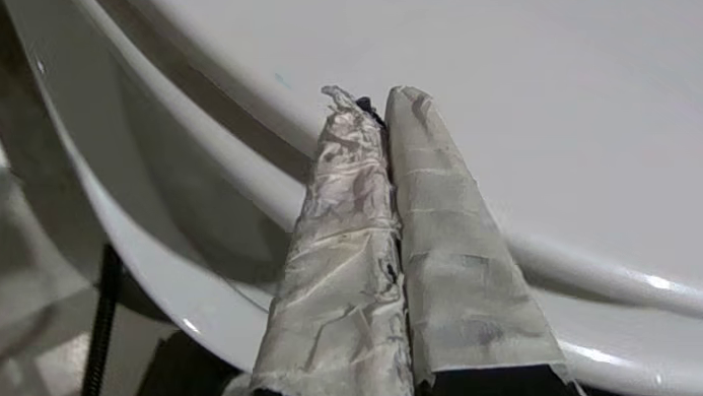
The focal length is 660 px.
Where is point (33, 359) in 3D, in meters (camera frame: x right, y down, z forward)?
(-0.397, 0.202, 0.821)

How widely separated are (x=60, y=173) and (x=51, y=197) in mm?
33

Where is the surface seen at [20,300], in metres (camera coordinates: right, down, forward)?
(-0.411, 0.126, 0.810)

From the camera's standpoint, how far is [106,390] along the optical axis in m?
0.866

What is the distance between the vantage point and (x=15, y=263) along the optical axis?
0.805 meters

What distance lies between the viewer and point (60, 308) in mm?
832

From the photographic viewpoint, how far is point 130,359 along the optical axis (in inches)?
34.63

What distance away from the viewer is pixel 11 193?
800 millimetres

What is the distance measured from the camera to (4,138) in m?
0.792

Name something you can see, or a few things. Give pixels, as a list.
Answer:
- half-raised lid (531, 33)

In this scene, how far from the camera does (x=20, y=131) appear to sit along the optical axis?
799mm

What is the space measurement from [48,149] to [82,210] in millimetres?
88

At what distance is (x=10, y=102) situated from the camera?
2.597 ft
